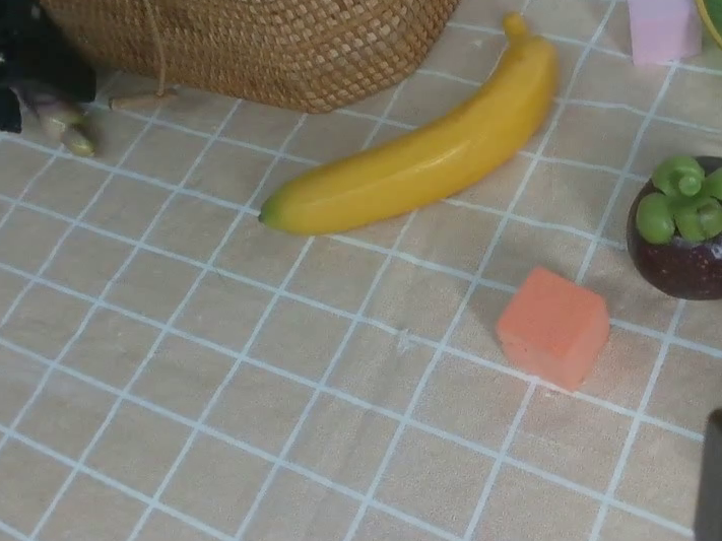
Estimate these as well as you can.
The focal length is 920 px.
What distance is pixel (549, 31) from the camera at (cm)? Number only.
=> 52.4
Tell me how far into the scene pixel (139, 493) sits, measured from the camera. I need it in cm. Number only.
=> 44.6
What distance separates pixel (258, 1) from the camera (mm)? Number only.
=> 461
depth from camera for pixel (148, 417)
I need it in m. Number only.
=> 0.467
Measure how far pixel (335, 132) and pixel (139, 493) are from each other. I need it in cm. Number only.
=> 22.3
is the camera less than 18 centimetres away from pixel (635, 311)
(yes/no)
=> no
